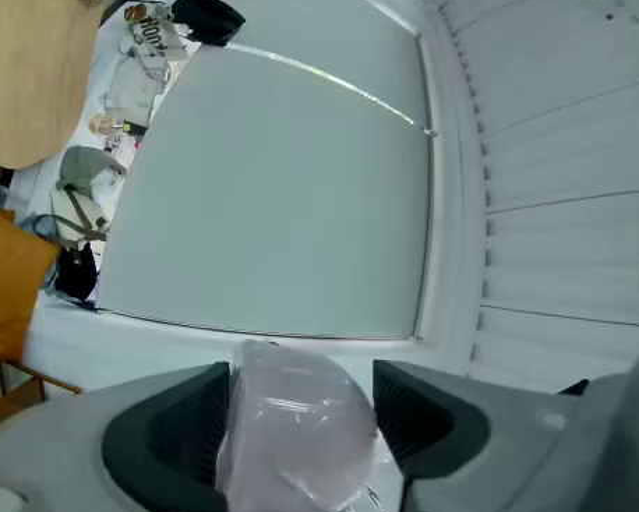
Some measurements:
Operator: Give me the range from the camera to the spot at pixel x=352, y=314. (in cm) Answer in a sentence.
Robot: The range from the camera to the spot at pixel x=352, y=314 is 122.1cm.
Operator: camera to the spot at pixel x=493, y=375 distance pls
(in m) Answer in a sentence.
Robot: The spot at pixel x=493, y=375 sits 1.094m from the camera.
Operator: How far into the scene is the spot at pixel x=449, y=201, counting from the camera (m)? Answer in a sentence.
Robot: The camera sees the spot at pixel x=449, y=201 at a depth of 1.491m.
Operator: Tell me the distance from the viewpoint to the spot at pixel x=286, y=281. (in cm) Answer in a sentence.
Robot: The depth of the spot at pixel x=286, y=281 is 107.8cm.
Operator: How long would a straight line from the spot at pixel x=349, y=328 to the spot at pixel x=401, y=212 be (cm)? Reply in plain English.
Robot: Straight-line distance, the spot at pixel x=349, y=328 to the spot at pixel x=401, y=212: 88.4cm.
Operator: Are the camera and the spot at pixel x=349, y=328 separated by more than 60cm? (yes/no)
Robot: yes
